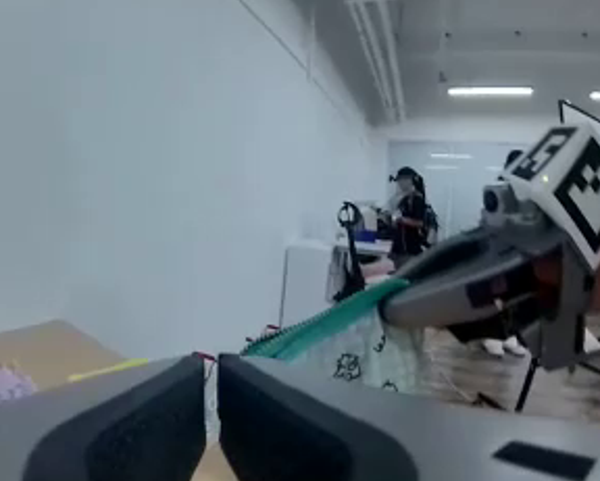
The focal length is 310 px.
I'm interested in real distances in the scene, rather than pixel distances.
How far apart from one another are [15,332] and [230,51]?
55.98 inches

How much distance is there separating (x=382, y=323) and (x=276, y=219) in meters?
1.76

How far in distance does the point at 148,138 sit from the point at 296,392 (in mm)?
1032

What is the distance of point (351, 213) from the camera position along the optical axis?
2.42 meters

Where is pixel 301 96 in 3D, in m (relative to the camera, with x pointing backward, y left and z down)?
(-2.196, -0.043, -1.041)

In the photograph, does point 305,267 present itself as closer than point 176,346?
No

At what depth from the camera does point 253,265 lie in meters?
1.75

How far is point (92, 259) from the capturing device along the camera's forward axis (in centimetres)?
77.0

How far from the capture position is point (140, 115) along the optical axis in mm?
866

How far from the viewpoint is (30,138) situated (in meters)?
0.54

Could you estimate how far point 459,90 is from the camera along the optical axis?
473.5cm

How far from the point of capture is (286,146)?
2.01 m

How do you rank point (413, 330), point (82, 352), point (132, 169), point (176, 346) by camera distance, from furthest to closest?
point (176, 346), point (132, 169), point (82, 352), point (413, 330)

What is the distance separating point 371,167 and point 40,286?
17.019 ft

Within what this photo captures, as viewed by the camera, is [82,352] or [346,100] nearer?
[82,352]

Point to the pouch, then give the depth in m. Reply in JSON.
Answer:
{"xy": [336, 323], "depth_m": 0.236}

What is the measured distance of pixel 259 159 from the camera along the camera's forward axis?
5.507ft

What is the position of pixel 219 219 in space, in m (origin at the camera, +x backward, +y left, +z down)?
(-1.380, 0.354, -0.091)
